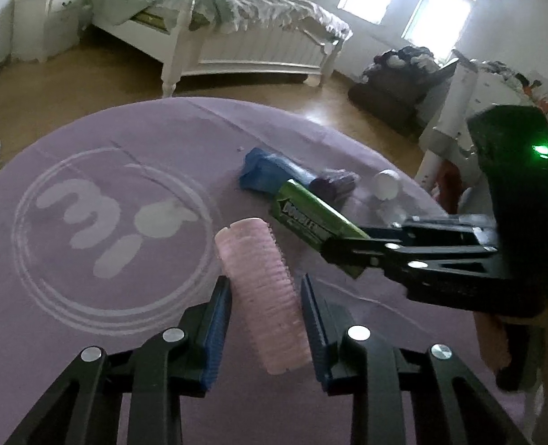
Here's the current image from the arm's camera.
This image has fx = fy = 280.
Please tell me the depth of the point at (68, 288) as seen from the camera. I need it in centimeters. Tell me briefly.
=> Around 12.3 centimeters.
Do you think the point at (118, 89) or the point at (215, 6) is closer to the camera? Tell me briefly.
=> The point at (215, 6) is nearer the lens.
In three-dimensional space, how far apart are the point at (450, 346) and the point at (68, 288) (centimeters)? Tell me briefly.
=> Looks like 30.1 centimeters.
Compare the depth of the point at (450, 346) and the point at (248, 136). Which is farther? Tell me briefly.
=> The more distant is the point at (248, 136).
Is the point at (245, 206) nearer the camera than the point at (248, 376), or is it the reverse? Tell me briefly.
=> The point at (248, 376) is nearer the lens.
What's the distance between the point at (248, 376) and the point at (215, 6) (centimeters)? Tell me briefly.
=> My estimate is 161.4 centimeters.
